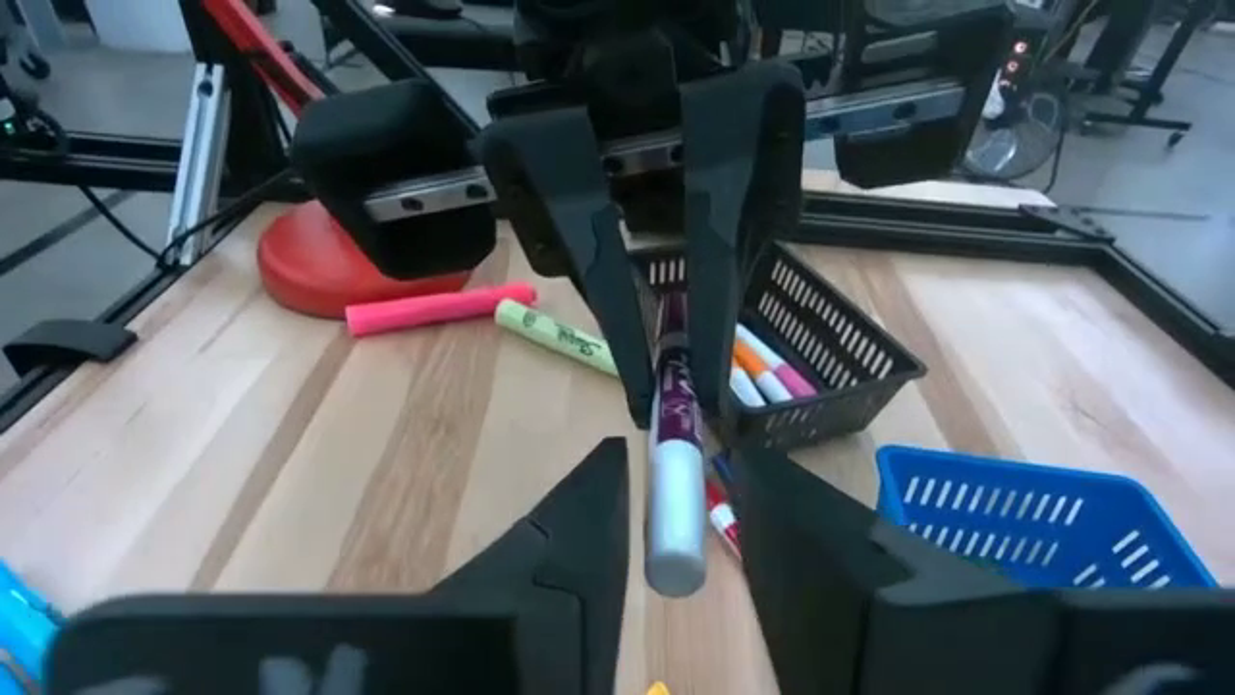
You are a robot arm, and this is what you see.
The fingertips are 0.163 m off the table.
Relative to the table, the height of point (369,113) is 0.187 m.
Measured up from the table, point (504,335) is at 0.000 m.
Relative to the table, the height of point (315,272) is 0.023 m.
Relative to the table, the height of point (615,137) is 0.183 m.
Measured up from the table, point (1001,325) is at 0.000 m.
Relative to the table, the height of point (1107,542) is 0.033 m.
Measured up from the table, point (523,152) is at 0.186 m.
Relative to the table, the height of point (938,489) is 0.042 m.
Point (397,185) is 0.166 m above the table.
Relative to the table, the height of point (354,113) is 0.186 m.
